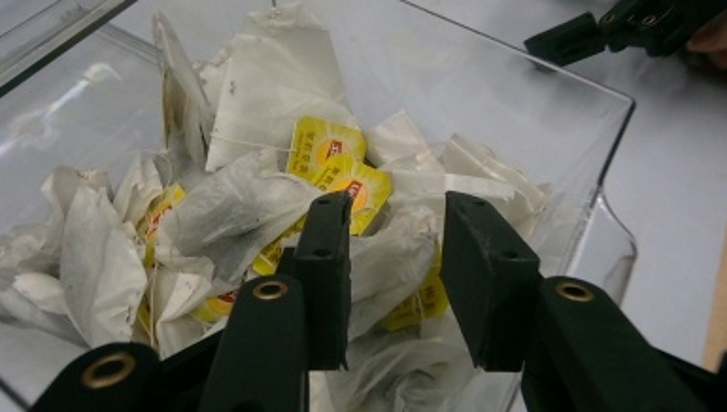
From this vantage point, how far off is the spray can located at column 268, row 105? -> no spray can visible
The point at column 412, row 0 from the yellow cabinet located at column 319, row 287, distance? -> yellow cabinet not found
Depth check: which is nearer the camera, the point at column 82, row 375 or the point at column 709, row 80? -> the point at column 82, row 375
